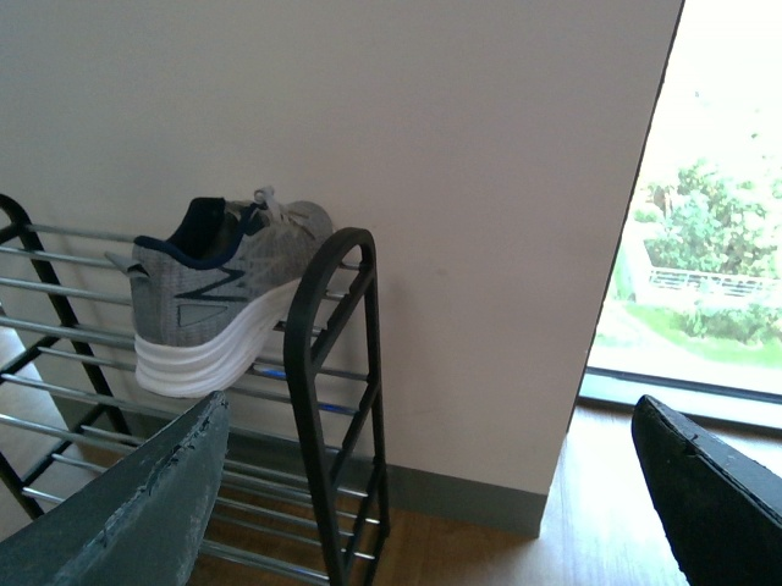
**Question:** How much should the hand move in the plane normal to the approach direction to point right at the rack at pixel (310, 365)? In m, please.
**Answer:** left 0.068 and down 0.153

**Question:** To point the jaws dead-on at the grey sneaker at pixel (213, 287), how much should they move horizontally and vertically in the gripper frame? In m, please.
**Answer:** left 0.143 and down 0.107

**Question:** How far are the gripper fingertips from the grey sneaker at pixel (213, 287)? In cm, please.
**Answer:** 30.4

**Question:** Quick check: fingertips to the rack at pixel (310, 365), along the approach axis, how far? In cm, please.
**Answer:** 21.0

